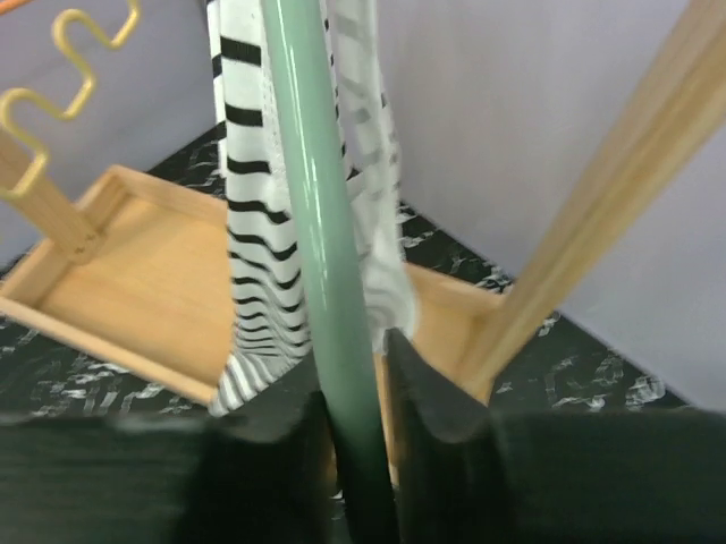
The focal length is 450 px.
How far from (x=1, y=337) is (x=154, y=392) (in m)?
0.217

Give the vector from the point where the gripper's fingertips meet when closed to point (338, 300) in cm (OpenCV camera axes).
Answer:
(-0.4, -1.5, -6.3)

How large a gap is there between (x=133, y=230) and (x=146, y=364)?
0.231 metres

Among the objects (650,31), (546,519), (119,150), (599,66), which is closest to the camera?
(546,519)

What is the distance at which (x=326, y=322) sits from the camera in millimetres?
86

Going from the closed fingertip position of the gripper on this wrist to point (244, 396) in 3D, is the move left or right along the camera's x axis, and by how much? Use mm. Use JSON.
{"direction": "left", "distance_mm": 115}

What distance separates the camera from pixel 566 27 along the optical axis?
34.0 cm

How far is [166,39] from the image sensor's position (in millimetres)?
602

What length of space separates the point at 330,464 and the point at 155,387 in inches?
19.42

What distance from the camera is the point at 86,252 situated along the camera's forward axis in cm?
58.8

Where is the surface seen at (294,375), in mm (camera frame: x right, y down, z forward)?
(-16, 22, 98)

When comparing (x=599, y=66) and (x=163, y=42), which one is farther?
(x=163, y=42)

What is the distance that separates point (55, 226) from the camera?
530mm

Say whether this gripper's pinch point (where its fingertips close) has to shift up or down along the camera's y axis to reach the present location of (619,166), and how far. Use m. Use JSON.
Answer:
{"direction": "up", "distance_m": 0.060}

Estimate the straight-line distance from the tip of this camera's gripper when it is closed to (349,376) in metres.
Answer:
0.062

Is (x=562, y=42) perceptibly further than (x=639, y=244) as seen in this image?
No

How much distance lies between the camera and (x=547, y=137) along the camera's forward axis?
0.418m

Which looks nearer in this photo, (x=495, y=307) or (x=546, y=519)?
(x=546, y=519)

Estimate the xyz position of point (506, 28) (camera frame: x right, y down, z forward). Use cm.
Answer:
(11.8, -21.1, 37.3)

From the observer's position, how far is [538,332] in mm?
560

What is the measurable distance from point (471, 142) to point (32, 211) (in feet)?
1.638

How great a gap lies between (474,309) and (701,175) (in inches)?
10.53

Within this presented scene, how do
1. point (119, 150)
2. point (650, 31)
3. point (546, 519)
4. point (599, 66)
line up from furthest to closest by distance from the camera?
point (119, 150) > point (599, 66) > point (650, 31) > point (546, 519)

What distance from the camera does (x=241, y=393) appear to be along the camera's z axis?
423mm

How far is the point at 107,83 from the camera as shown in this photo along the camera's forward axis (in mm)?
579

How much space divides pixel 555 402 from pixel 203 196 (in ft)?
1.681

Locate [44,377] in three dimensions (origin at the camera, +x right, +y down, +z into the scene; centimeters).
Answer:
(-38.4, 12.0, 52.2)
